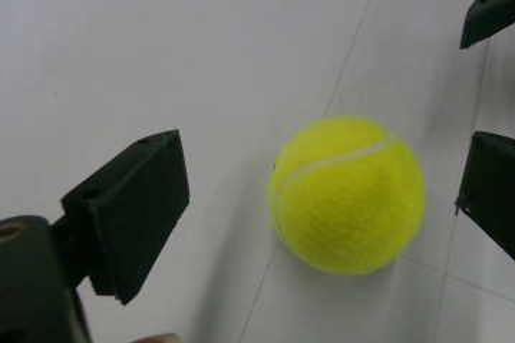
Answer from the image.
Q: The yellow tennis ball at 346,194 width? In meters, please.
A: My estimate is 0.060 m.
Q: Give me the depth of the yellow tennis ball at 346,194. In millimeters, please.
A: I'd say 106 mm.
